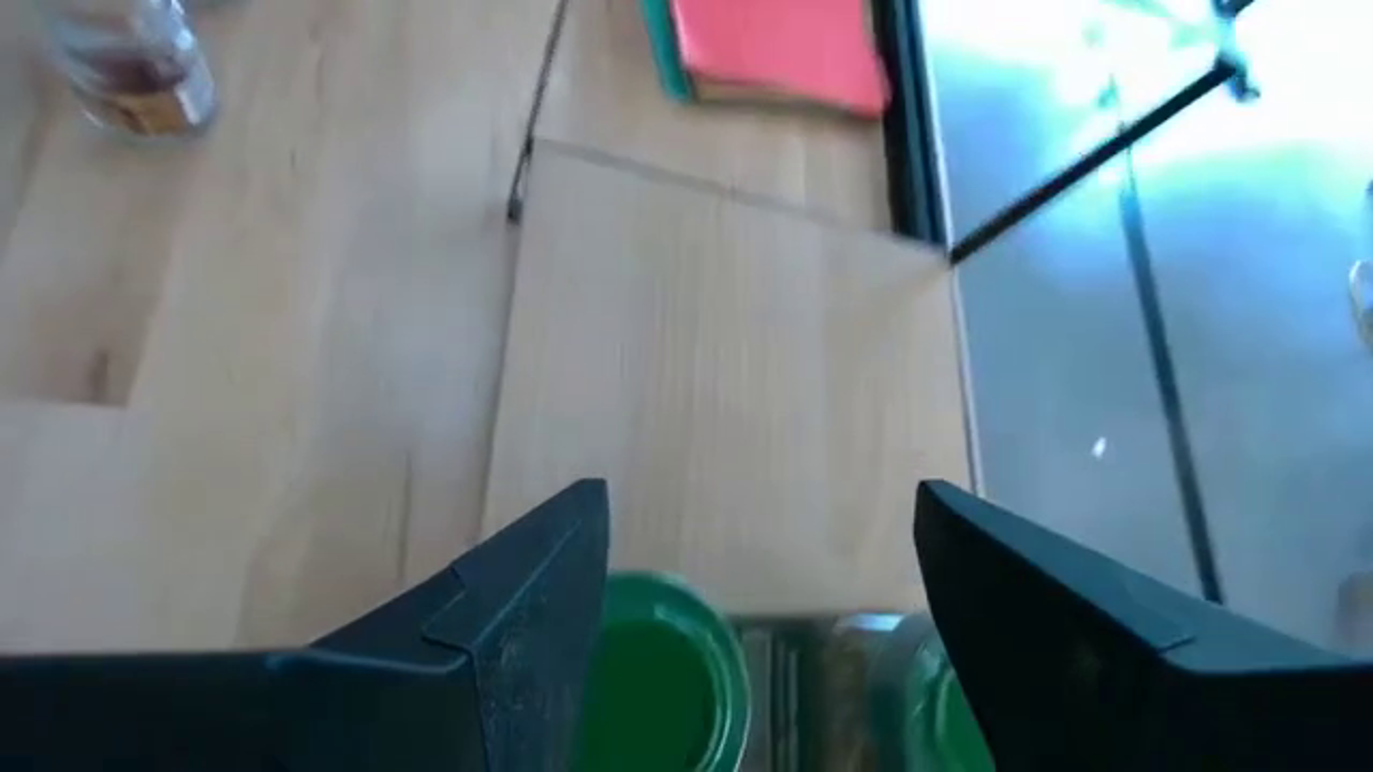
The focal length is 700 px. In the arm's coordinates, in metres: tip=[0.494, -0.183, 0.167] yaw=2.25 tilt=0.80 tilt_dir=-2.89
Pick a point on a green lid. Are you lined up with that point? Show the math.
Green lid: at (668, 685)
Spot straight below the gripper: (545, 587)
Error right in the picture ≈ -0.006 m, ignoring height (the point only appears right of the landing spot because of the viewpoint)
Error up in the picture ≈ -0.028 m
Picture right, in the arm's axes = (cos(yaw), sin(yaw)) = (cos(2.25), sin(2.25)) = (-0.628, 0.778)
Picture up, in the arm's axes = (-sin(yaw), cos(yaw)) = (-0.778, -0.628)
Move = error right × picture right + error up × picture up = -0.006 × (-0.628, 0.778) + (-0.028) × (-0.778, -0.628) = (0.026, 0.013) m
Goal = tip + move = (0.494, -0.183) + (0.026, 0.013) = (0.520, -0.170) m
Length of the move = √(0.026² + 0.013²) = 0.029 m
Lined up (within 0.02 m)? 0.029 ≥ 0.02, so no
